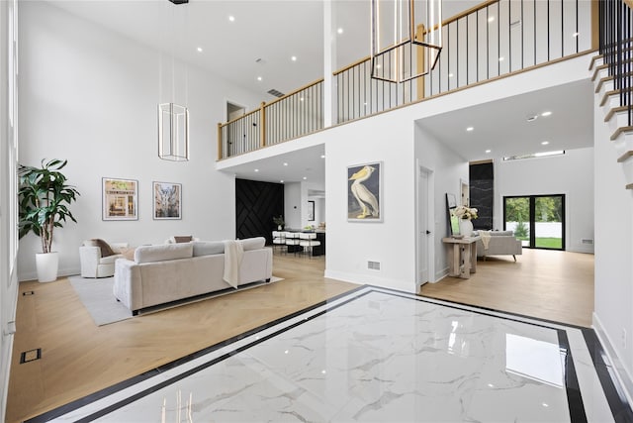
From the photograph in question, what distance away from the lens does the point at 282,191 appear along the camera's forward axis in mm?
11922

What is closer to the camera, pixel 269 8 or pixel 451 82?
pixel 269 8

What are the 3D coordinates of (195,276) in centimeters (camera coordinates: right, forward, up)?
(-168, 392, -91)

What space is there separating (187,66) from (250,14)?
9.07 ft

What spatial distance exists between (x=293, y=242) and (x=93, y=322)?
5445 millimetres

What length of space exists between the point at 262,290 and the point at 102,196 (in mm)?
4520

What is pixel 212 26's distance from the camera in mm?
6297

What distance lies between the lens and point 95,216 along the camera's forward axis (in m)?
6.11

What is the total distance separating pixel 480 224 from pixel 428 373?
10180mm

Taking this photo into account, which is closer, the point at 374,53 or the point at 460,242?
the point at 374,53

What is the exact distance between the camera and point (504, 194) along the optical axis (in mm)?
10383

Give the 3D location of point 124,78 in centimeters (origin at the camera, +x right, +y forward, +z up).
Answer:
(-447, 657, 308)

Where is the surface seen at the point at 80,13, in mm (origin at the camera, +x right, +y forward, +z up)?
(-4932, 5914, 4136)

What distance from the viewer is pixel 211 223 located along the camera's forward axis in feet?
27.1

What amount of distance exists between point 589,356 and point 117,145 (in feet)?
27.6

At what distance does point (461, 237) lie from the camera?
546 cm

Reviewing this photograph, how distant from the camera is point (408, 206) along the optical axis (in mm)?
4324

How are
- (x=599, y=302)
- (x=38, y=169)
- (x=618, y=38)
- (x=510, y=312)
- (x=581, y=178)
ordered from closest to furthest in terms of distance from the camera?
(x=618, y=38), (x=599, y=302), (x=510, y=312), (x=38, y=169), (x=581, y=178)

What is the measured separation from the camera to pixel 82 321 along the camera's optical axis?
326 centimetres

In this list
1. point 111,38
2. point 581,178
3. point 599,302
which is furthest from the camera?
point 581,178

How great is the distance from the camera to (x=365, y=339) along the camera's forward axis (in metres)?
2.72

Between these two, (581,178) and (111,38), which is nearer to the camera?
(111,38)

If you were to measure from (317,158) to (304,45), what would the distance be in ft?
9.42
